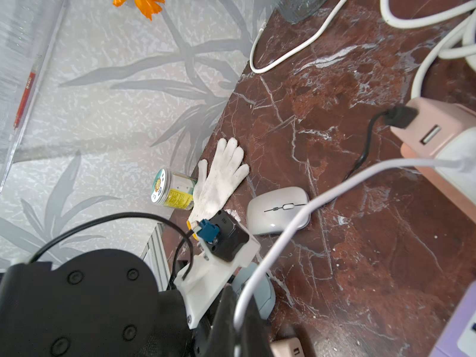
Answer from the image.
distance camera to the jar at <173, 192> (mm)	450
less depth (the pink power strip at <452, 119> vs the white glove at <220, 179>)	pink power strip
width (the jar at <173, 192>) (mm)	94
